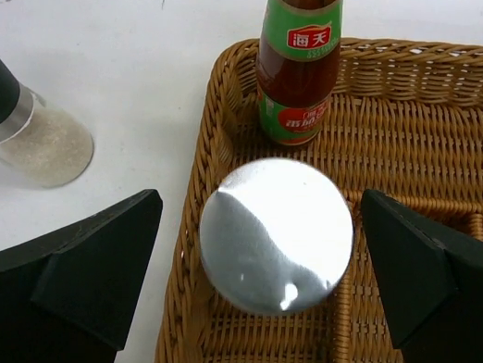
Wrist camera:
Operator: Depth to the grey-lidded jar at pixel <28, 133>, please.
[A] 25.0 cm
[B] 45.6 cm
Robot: [A] 25.0 cm
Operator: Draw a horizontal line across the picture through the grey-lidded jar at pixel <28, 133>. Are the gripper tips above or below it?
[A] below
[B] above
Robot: [A] below
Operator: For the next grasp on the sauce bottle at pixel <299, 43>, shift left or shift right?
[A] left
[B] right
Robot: [B] right
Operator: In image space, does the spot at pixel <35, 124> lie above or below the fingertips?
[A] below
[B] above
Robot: [B] above
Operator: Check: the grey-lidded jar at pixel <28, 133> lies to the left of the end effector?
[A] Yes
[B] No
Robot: [A] Yes
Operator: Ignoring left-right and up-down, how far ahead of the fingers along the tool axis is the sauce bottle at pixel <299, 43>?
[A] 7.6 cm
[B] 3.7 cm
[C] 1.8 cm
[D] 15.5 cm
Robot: [A] 7.6 cm
